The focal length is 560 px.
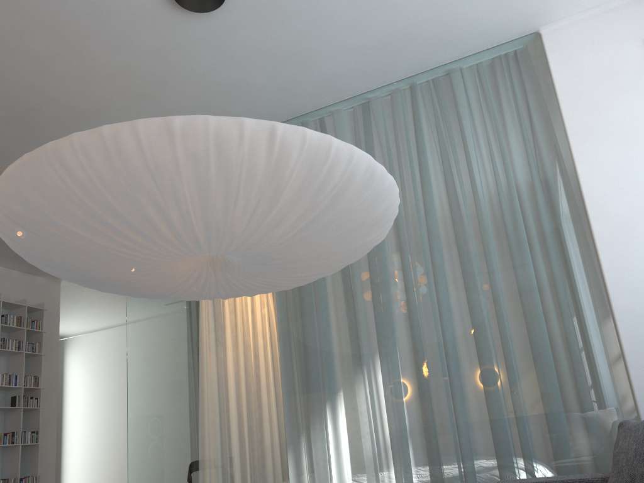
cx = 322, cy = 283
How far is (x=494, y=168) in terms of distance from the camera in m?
2.93

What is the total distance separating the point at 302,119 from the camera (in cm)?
351

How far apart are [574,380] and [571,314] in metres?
0.31

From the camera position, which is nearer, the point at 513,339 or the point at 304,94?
the point at 513,339

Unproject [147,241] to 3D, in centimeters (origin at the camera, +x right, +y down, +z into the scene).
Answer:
(-55, -13, 177)

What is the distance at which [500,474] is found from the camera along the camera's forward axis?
8.53ft

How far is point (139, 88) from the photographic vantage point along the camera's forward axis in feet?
10.2

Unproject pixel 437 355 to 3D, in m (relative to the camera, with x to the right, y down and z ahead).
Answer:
(0.59, 0.37, 2.84)

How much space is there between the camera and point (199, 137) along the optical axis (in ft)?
4.79

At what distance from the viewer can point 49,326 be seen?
19.2 feet

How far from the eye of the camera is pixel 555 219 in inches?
108

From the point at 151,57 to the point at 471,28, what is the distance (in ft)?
5.51

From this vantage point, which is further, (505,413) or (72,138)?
(505,413)

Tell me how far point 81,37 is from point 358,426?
2.38 m

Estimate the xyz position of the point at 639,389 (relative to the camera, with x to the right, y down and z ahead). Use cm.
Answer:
(140, 47, 245)

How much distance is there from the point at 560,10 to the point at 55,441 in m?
5.65

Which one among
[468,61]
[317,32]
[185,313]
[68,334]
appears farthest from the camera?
[68,334]

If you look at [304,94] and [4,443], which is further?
[4,443]

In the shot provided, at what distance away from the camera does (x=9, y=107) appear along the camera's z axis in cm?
315

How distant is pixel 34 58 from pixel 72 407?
651 cm

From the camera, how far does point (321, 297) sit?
3185 millimetres

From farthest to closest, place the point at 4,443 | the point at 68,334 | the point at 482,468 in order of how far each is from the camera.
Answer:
the point at 68,334 > the point at 4,443 > the point at 482,468

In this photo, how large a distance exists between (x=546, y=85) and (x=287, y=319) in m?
1.89
